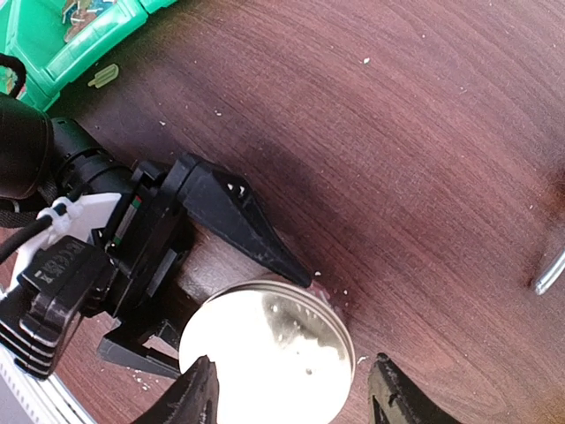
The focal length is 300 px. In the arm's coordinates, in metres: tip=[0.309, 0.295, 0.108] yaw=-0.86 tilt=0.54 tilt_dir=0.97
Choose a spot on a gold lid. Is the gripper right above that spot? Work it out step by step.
Gold lid: pixel (279, 346)
Spot straight below the gripper: (297, 356)
Offset right in the image ~ -0.007 m
Offset up in the image ~ 0.004 m
Image right, in the arm's axes = (cos(yaw), sin(yaw)) = (cos(-0.86), sin(-0.86)) = (0.652, -0.758)
Image up, in the arm's axes = (-sin(yaw), cos(yaw)) = (0.758, 0.652)
Move = offset right * image right + offset up * image up = -0.007 * (0.652, -0.758) + 0.004 * (0.758, 0.652) = (-0.002, 0.008) m
Goal = tip + move = (0.309, 0.295) + (-0.002, 0.008) = (0.307, 0.303) m
Distance to move = sqrt((-0.002)**2 + 0.008**2) = 0.008 m
Lined up (within 0.02 m)? 0.008 < 0.02, so yes
